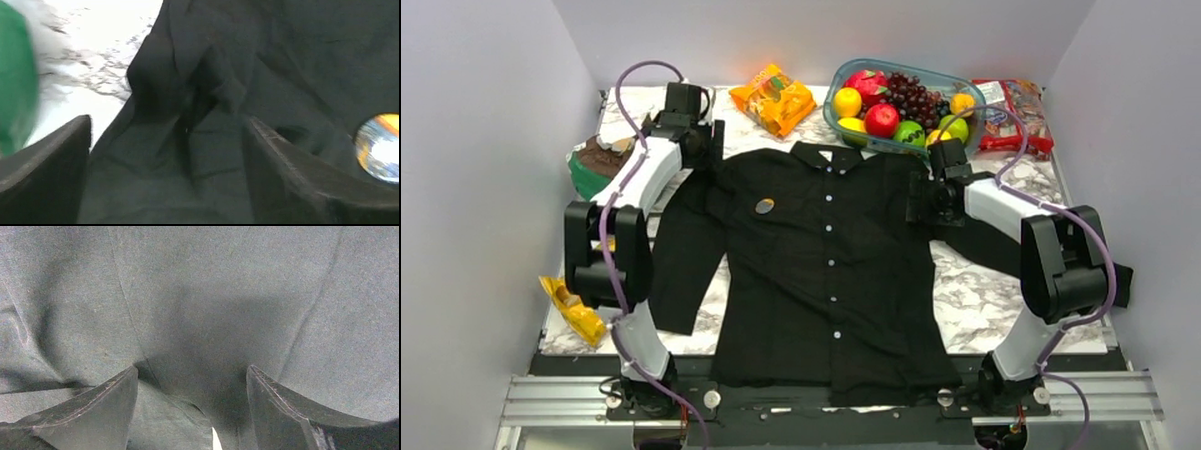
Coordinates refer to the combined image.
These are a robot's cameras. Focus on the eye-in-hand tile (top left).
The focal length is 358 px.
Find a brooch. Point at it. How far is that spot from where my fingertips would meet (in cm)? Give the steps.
Where the fingertips would meet: at (165, 124), depth ≈ 14.9 cm
Brooch: at (395, 148), depth ≈ 23.5 cm
Forward = object depth − fingertip depth = 23.5 − 14.9 = 8.6 cm
Right of the fingertips ≈ 14.9 cm
Down from the fingertips ≈ 2.7 cm
Total distance = √(forward² + right² + down²) = √(8.6² + 14.9² + 2.7²) = 17.4 cm
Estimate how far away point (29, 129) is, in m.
0.24
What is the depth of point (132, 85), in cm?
23.6
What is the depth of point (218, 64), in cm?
22.6
